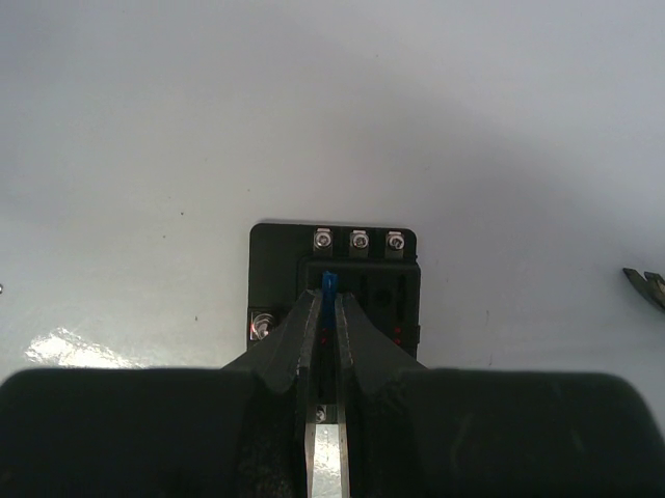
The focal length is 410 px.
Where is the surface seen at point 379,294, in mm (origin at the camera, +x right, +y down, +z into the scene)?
(17, 16, 157)

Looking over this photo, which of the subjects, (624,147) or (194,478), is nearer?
(194,478)

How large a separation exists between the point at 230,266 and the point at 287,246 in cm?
2.6

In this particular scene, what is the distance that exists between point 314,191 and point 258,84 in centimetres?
5.0

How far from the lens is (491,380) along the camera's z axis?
0.110ft

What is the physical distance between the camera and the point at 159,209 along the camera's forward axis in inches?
6.59

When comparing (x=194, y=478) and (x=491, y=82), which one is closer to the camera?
(x=194, y=478)

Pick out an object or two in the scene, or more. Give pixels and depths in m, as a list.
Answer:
- blue fuse [329,282]: 0.151 m
- fuse box [282,249]: 0.168 m

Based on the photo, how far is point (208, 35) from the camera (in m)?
0.165

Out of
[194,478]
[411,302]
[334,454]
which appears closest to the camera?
[194,478]

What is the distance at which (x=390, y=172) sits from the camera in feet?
0.575

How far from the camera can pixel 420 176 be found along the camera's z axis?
0.579 ft

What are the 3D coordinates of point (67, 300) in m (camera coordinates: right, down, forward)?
(-0.110, 0.020, 0.166)

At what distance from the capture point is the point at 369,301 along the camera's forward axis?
0.514ft

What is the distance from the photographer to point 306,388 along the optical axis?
0.074 metres

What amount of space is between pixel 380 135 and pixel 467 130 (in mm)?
38

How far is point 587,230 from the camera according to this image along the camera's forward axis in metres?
0.185

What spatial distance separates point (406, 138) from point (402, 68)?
30mm
